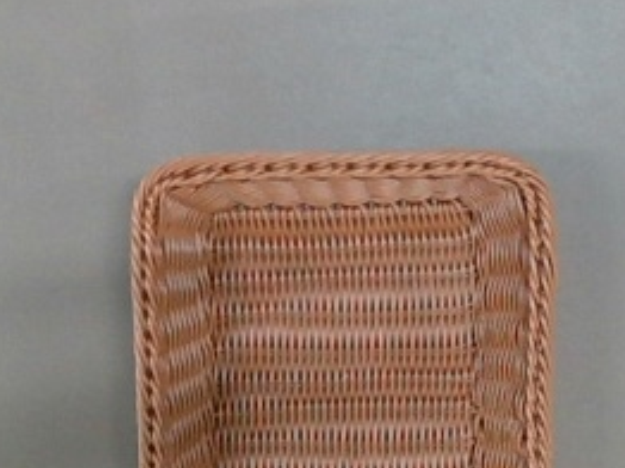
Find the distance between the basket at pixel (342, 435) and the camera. It's roughly 593 mm from the lens.
